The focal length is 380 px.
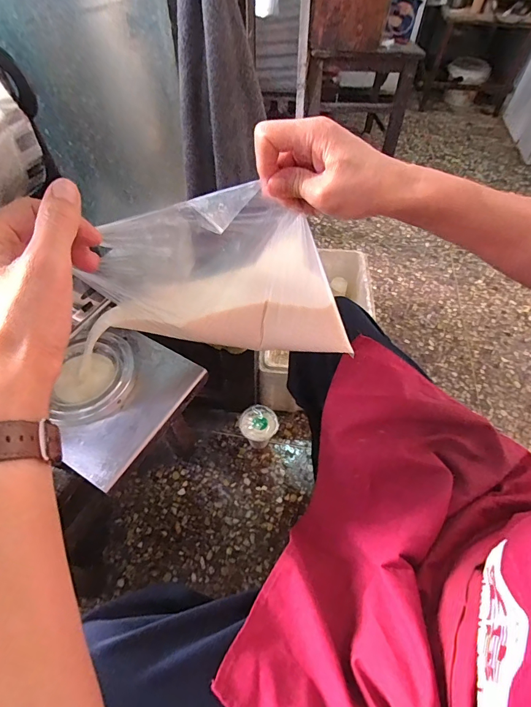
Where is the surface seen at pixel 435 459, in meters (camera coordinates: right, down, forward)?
(0.215, 0.134, 0.481)

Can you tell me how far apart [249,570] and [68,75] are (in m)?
0.899

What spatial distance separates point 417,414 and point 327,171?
338 millimetres

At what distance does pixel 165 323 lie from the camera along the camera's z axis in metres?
0.396

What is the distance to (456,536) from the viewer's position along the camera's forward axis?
0.435 metres

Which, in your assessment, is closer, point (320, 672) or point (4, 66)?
point (4, 66)

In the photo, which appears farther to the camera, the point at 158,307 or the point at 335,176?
the point at 158,307

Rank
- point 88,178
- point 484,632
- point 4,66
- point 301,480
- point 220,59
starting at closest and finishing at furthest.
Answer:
point 4,66 → point 484,632 → point 220,59 → point 88,178 → point 301,480

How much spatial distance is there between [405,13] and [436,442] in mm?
1608

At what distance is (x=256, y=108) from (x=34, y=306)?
0.320 m

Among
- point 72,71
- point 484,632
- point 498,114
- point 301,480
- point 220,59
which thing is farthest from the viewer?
point 498,114

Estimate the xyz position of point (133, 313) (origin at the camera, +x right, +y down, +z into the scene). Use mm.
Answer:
(-135, -40, 388)

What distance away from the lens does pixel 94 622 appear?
35.8 cm

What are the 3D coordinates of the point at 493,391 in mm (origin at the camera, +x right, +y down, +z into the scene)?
(647, 107, 1074)

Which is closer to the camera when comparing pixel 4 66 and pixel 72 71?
pixel 4 66

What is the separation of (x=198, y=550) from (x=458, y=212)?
82.0 centimetres

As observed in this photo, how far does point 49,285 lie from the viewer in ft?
0.715

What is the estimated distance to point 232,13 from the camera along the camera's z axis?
34.4cm

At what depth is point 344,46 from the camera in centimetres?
134.7

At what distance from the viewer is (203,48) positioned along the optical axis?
357 millimetres

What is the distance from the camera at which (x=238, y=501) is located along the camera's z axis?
902 millimetres

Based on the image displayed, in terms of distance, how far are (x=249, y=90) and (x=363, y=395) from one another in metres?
0.386

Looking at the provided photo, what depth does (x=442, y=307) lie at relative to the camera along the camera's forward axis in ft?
4.129
